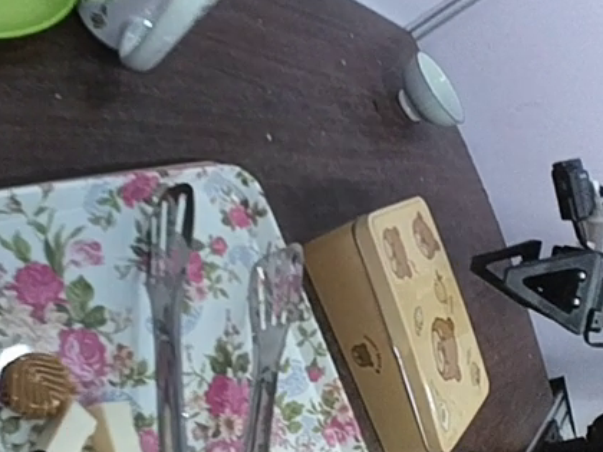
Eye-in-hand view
What is the distance between the camera and the floral tray seen at x=88, y=223? Reply in plain English. It may not be in the frame, in which case answer "can't see it". Relative to the camera, the floral tray seen at x=88, y=223 sits at a depth of 23.8 centimetres.
In this picture, how far from the camera is the point at x=82, y=449? Reply in plain English. The camera depth at the point at x=82, y=449 is 18.0 centimetres.
Give the depth of the point at x=508, y=46 relative to the camera. Reply in plain English. The point at x=508, y=46 appears at a camera distance of 79.5 centimetres.
